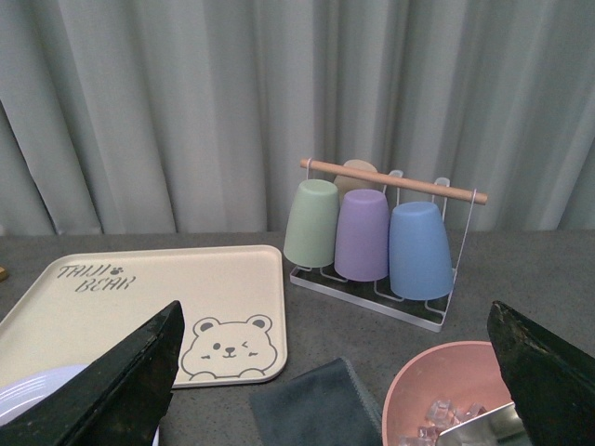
move to the plate at column 23, row 394 in tool frame: Left 29.2 centimeters, then down 26.9 centimeters, then forward 16.4 centimeters.
tool tip to the pink bowl at column 459, row 372: 31.5 centimeters.
